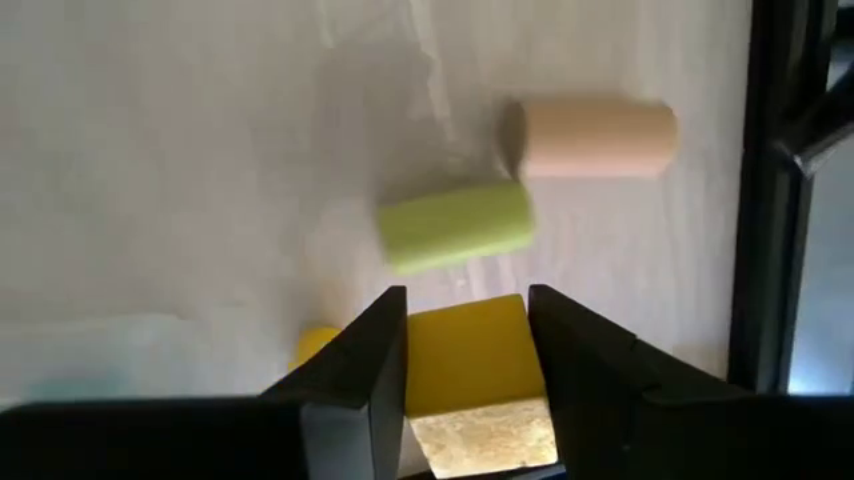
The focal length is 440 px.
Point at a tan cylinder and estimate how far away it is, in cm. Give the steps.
Pixel: (570, 138)
Edge pixels: (499, 137), (677, 137)
Span in pixels = 677 − 499 = 178 px
Real span ≈ 7.0 cm
Distance = focal length × real span ÷ span in pixels = 440 × 7.0 ÷ 178 = 17.3 cm
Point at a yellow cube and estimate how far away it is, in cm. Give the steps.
Pixel: (478, 415)
Edge pixels: (405, 401), (542, 377)
Span in pixels = √((542 − 405)² + (401 − 377)²) = 139 px
Real span ≈ 2.7 cm
Distance = focal length × real span ÷ span in pixels = 440 × 2.7 ÷ 139 = 8.5 cm
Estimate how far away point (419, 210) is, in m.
0.173
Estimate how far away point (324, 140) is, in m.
0.180
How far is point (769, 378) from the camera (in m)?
0.238
